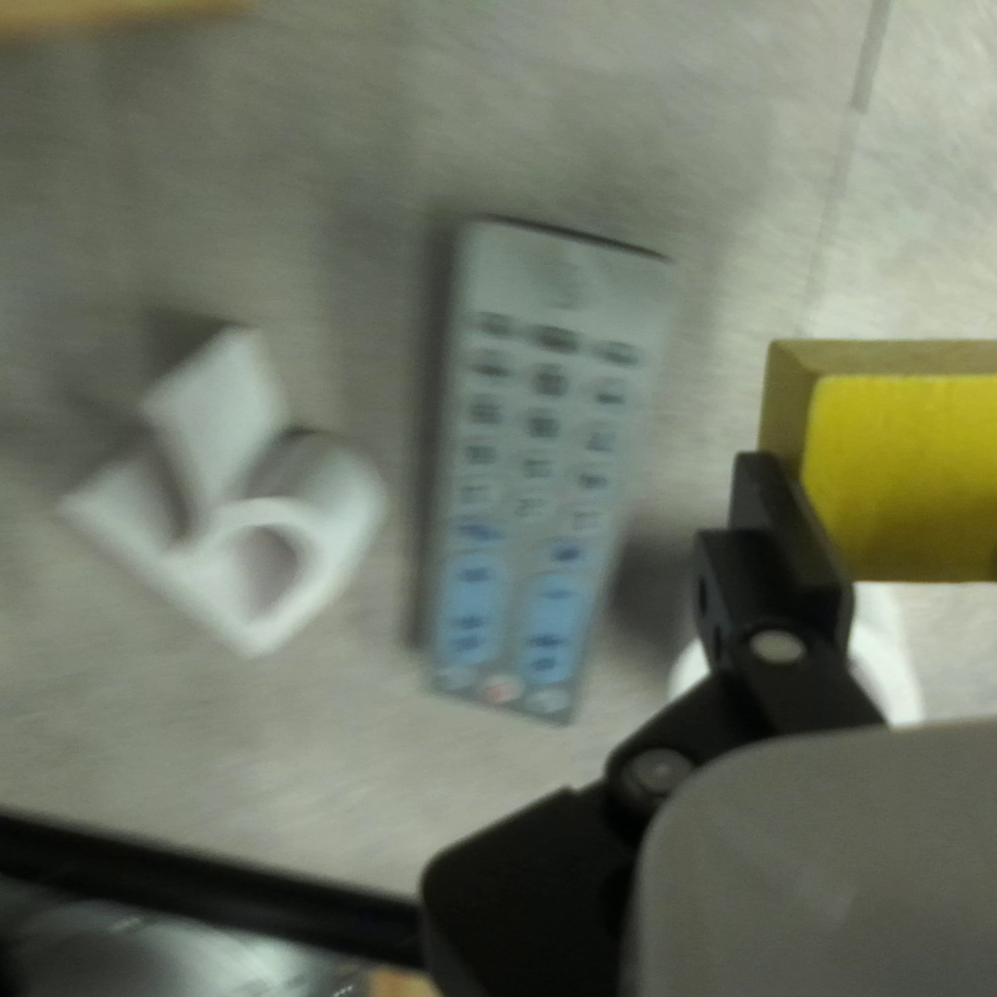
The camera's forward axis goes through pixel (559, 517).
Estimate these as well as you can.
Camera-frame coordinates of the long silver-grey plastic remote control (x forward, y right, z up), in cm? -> 22.5, 0.1, 4.9
